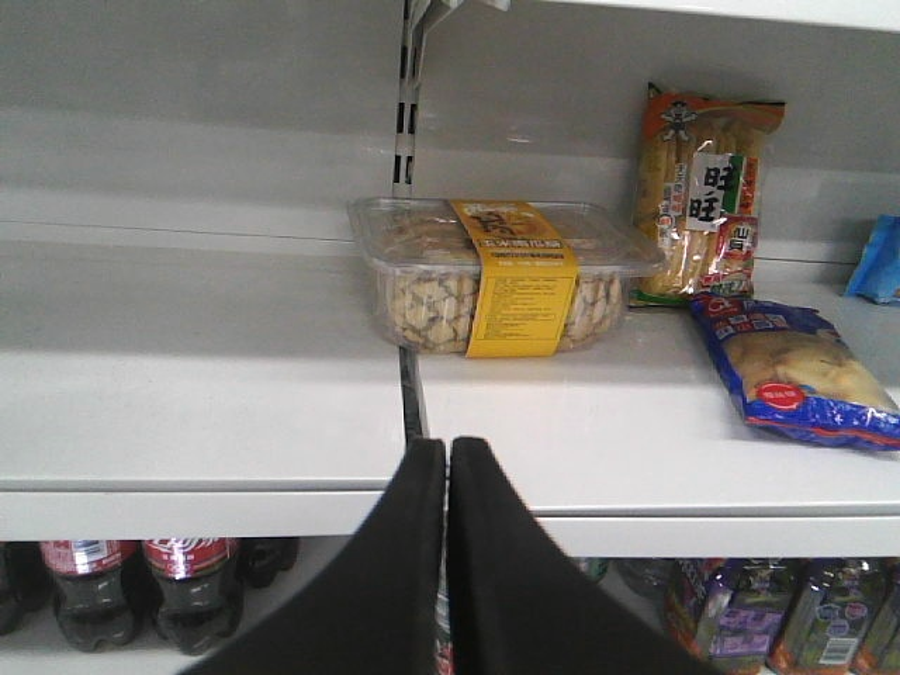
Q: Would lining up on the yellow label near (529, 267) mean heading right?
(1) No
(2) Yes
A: (2) Yes
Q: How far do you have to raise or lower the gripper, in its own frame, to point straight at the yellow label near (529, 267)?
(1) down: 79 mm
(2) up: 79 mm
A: (1) down: 79 mm
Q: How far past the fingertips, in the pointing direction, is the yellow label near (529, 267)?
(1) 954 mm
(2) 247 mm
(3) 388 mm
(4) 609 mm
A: (3) 388 mm
